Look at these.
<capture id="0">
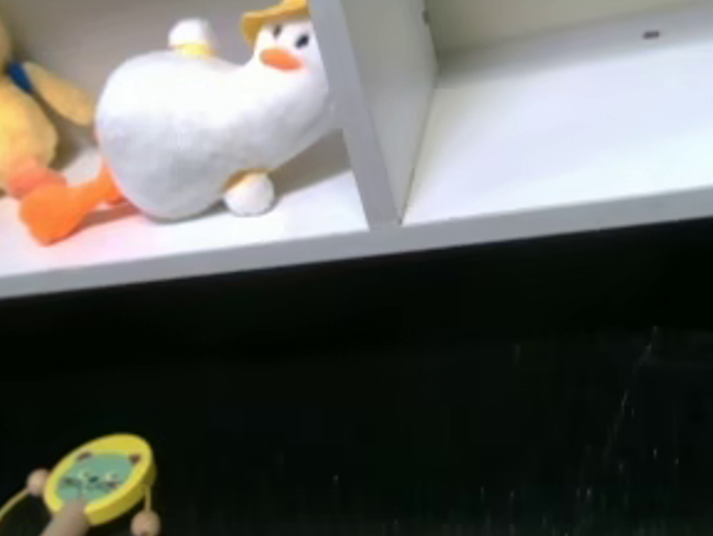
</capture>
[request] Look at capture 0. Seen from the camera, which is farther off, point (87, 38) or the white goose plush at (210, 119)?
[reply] Of point (87, 38) and the white goose plush at (210, 119), the one sitting further away is point (87, 38).
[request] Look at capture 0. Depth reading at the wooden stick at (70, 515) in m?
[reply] Relative to the camera, the wooden stick at (70, 515) sits at a depth of 0.324 m.
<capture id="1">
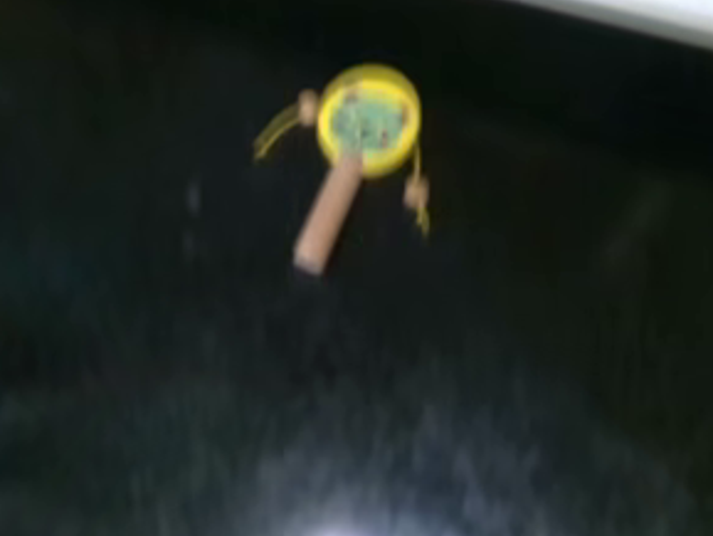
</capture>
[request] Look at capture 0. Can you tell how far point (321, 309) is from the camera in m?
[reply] Point (321, 309) has a depth from the camera of 0.439 m.
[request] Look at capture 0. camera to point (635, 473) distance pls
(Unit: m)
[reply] Point (635, 473) lies at roughly 0.305 m from the camera.
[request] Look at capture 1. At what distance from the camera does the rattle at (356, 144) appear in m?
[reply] The camera is separated from the rattle at (356, 144) by 0.380 m.
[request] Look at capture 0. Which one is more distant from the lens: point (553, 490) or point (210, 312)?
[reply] Between point (553, 490) and point (210, 312), the object deeper in the scene is point (210, 312).
